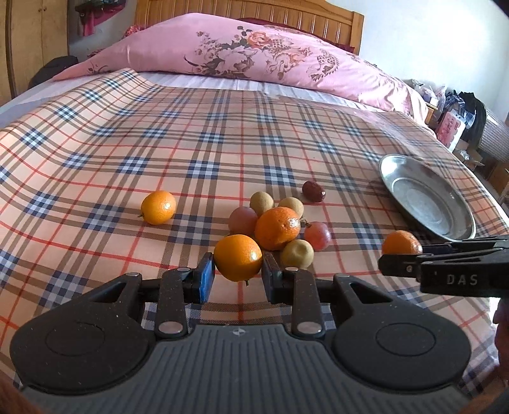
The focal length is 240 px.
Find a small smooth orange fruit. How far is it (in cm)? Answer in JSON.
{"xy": [238, 257], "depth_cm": 13.5}
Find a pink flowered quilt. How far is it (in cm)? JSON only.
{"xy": [254, 54], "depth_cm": 71.3}
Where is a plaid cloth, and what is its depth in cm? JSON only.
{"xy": [223, 143], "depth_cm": 36.6}
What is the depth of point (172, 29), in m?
0.662
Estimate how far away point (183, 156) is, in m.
0.321
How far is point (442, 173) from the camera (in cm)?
36.9
